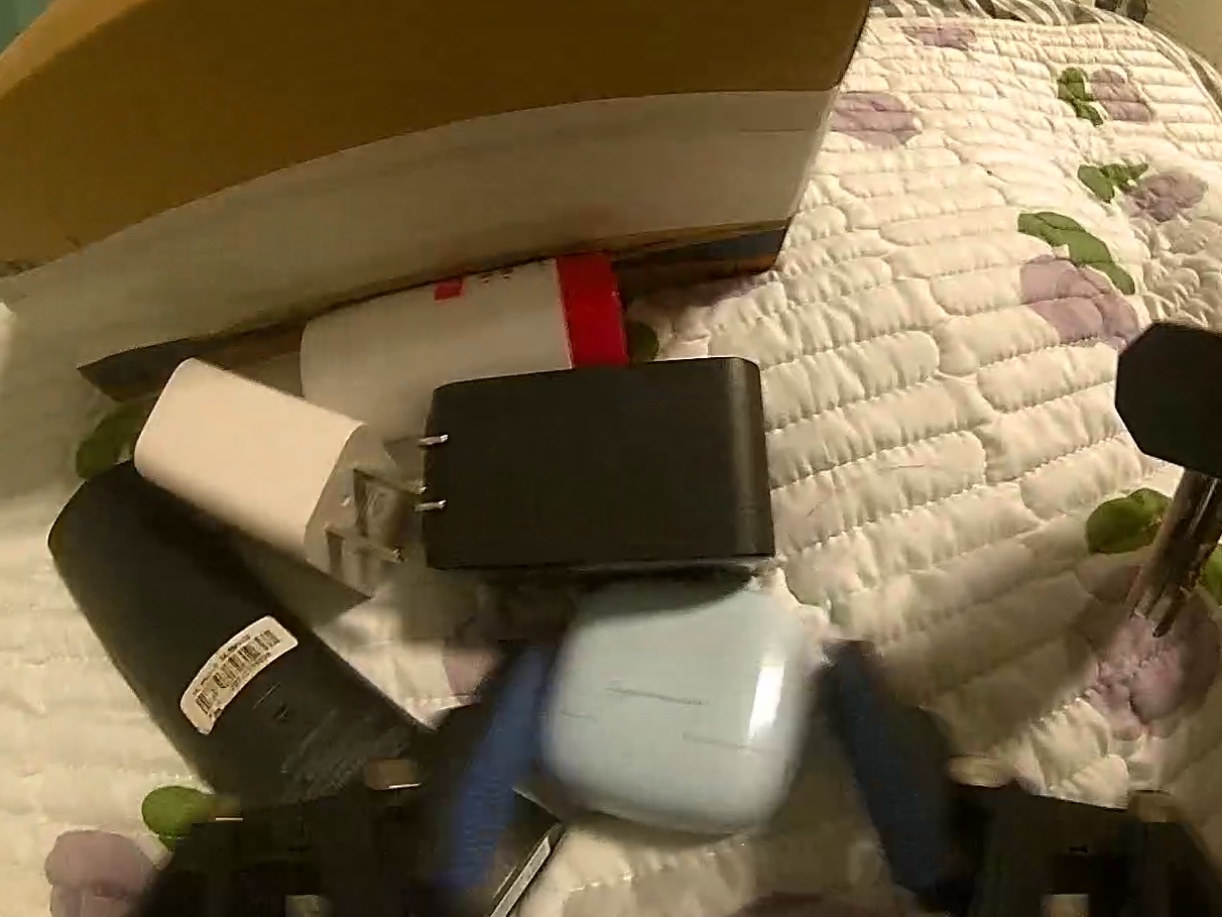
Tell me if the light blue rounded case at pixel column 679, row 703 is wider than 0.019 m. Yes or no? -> yes
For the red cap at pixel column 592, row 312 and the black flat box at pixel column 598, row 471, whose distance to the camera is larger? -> The red cap is the more distant one.
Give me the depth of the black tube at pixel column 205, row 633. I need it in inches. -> Somewhere near 3.8 in.
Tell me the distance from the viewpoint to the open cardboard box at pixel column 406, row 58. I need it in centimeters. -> 7.7 cm, roughly.
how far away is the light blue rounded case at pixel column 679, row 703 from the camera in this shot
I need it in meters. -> 0.097 m or so.
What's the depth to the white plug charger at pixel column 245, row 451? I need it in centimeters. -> Approximately 9.4 cm.
